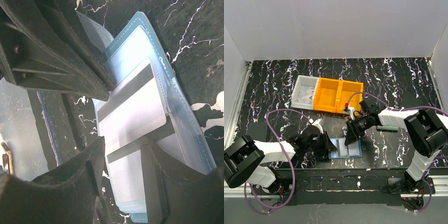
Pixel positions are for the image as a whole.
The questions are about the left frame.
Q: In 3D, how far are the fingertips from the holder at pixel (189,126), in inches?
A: Approx. 2 in.
